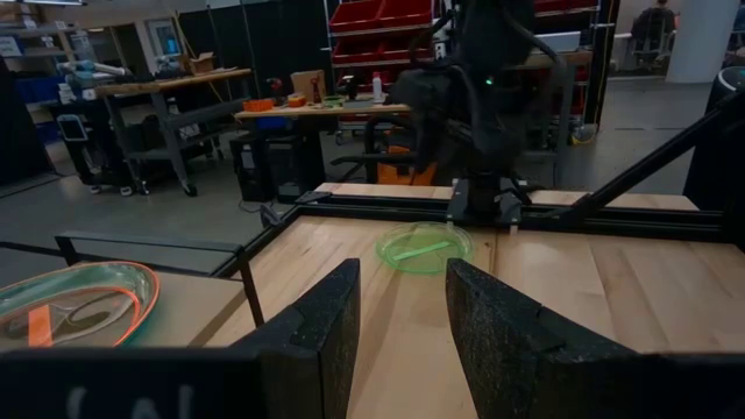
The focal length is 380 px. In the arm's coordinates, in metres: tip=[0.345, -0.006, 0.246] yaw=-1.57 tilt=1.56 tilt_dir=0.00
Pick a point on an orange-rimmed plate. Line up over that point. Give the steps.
Orange-rimmed plate: at (72, 300)
Spot straight below the gripper: below the image
Gap right in the image ≈ -0.247 m
Gap up in the image ≈ 0.150 m
Image right, in the arm's axes = (cos(yaw), sin(yaw)) = (cos(-1.57), sin(-1.57)) = (0.001, -1.000)
Image up, in the arm's axes = (-sin(yaw), cos(yaw)) = (1.000, 0.001)
Move = gap right · image right + gap up · image up = -0.247 · (0.001, -1.000) + 0.150 · (1.000, 0.001) = (0.150, 0.247) m
Goal = tip + move = (0.345, -0.006) + (0.150, 0.247) = (0.495, 0.241) m
Length of the move = √(0.150² + 0.247²) = 0.289 m
Lined up before moving (within 0.02 m)? 0.289 ≥ 0.02, so no
